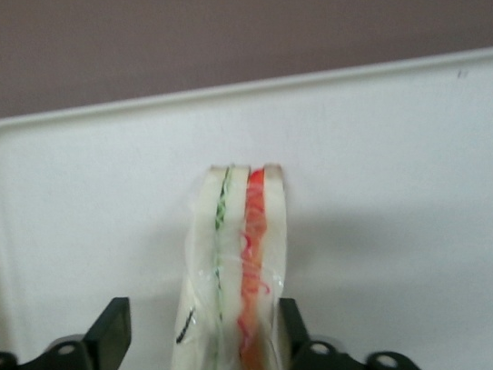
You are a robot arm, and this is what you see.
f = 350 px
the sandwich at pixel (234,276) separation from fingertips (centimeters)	2
